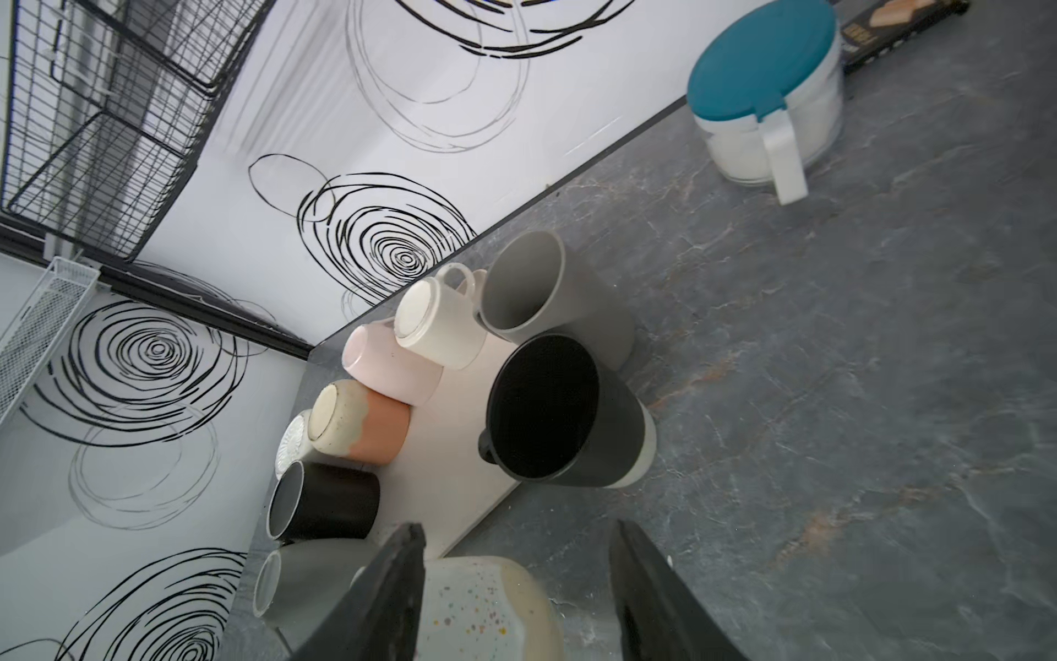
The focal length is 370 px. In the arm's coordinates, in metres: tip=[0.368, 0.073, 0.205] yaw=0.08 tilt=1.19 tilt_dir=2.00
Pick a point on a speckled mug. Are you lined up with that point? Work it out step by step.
Speckled mug: at (491, 615)
Spot straight below the gripper: (725, 568)
Error right in the image: about -0.067 m
Error up in the image: about -0.018 m
Image right, in the arm's axes = (cos(yaw), sin(yaw)) = (cos(0.08), sin(0.08)) = (0.997, 0.080)
Image up, in the arm's axes = (-sin(yaw), cos(yaw)) = (-0.080, 0.997)
Move = error right * image right + error up * image up = -0.067 * (0.997, 0.080) + (-0.018) * (-0.080, 0.997) = (-0.065, -0.023) m
New position = tip + move = (0.368, 0.073) + (-0.065, -0.023) = (0.303, 0.050) m
Length of the move = sqrt((-0.065)^2 + (-0.023)^2) = 0.069 m
Lined up (within 0.02 m)? 0.069 >= 0.02, so no
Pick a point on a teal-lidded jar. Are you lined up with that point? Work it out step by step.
Teal-lidded jar: at (760, 86)
Spot straight below the gripper: (725, 568)
Error right in the image: about 0.115 m
Error up in the image: about 0.238 m
Image right, in the arm's axes = (cos(yaw), sin(yaw)) = (cos(0.08), sin(0.08)) = (0.997, 0.080)
Image up, in the arm's axes = (-sin(yaw), cos(yaw)) = (-0.080, 0.997)
Move = error right * image right + error up * image up = 0.115 * (0.997, 0.080) + 0.238 * (-0.080, 0.997) = (0.096, 0.246) m
New position = tip + move = (0.368, 0.073) + (0.096, 0.246) = (0.464, 0.319) m
Length of the move = sqrt(0.096^2 + 0.246^2) = 0.264 m
Lined up (within 0.02 m)? 0.264 >= 0.02, so no
